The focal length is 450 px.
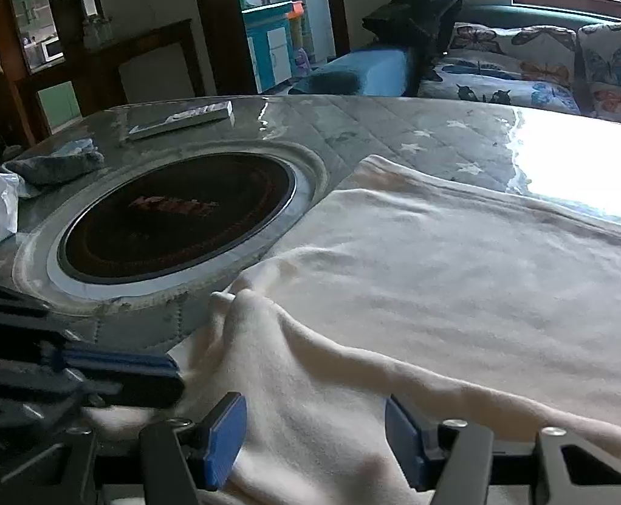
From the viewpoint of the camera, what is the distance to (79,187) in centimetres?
51.4

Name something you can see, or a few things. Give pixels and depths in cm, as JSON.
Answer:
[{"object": "grey rag", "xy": [54, 164], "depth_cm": 51.8}, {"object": "flat remote", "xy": [181, 119], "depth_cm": 61.7}, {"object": "round black cooktop", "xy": [178, 219], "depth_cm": 39.0}]

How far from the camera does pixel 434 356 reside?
0.214 meters

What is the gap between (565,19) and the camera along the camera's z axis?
55.04 inches

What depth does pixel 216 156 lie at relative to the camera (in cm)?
50.4

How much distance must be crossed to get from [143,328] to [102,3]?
2.829m

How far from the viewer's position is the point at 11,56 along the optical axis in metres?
3.118

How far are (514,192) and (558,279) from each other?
11.4cm

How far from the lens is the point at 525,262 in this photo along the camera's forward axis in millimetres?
263

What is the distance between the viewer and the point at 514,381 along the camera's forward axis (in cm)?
19.1

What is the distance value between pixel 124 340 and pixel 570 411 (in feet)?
0.822

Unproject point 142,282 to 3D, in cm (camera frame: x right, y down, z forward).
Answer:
(-12.4, 2.1, 31.7)

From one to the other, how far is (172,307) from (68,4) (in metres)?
3.199

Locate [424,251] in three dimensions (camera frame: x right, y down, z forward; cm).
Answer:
(7.4, -0.1, 28.7)

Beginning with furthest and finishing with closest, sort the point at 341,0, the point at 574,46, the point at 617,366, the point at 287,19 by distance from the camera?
the point at 287,19 > the point at 341,0 > the point at 574,46 > the point at 617,366

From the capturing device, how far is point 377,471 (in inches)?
6.09

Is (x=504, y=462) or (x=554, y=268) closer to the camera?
(x=504, y=462)

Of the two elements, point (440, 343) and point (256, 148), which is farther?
point (256, 148)
